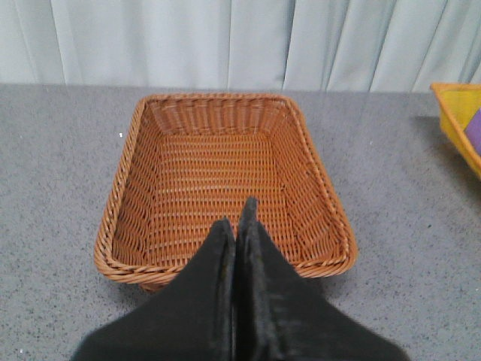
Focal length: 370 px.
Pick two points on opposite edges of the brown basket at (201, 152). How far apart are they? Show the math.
Real span ≈ 24.2 cm
Opposite edges: (110, 196), (328, 178)
Span in the image = √((328 − 110)² + (196 − 178)²) = 219 px
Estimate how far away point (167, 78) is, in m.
0.738
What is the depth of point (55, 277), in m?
0.382
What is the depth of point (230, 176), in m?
0.507
